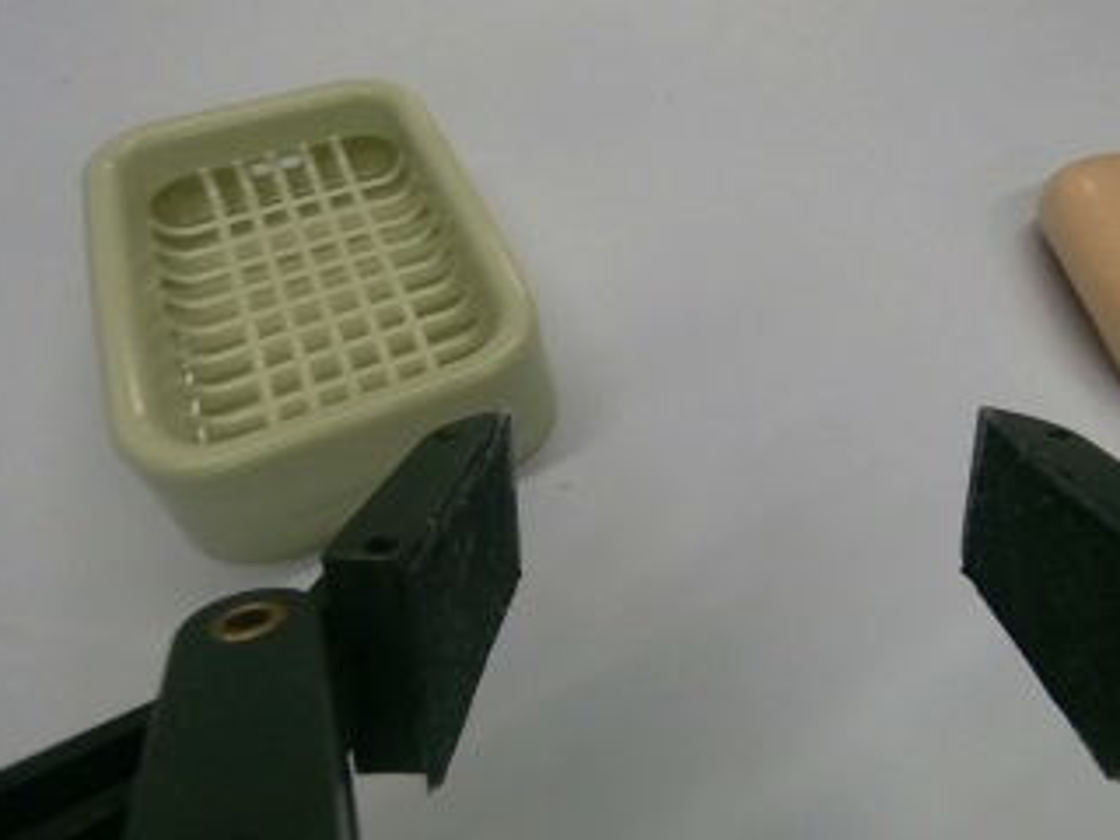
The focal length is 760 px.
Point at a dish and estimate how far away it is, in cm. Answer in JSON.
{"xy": [309, 316], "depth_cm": 18.6}
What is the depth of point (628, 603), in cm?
15.9
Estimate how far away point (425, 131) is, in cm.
20.2
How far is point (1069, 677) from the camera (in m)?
0.08
